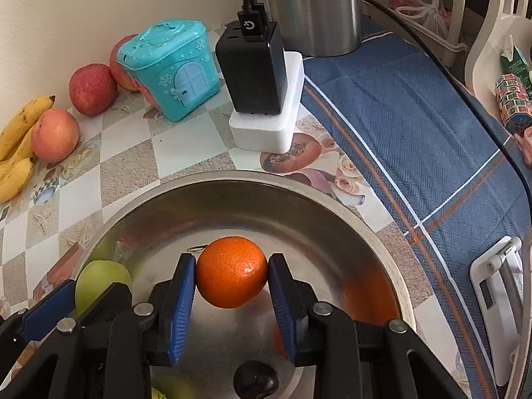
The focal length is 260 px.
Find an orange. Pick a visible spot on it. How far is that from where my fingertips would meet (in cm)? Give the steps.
Where the fingertips would meet: at (231, 265), depth ≈ 12.9 cm
Orange: at (231, 272), depth ≈ 10.7 cm
Ahead = object depth - fingertip depth = 10.7 - 12.9 = -2.2 cm
Right of the fingertips ≈ 0.0 cm
Down from the fingertips ≈ -0.3 cm
Distance = sqrt(ahead^2 + right^2 + down^2) = sqrt((-2.2)^2 + 0.0^2 + (-0.3)^2) = 2.2 cm
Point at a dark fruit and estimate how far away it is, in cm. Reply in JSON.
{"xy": [255, 379], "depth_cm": 11.5}
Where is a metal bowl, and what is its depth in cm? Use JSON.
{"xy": [329, 248], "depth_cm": 14.7}
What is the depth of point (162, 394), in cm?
12.4
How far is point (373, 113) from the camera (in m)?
0.203
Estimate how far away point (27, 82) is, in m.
0.302
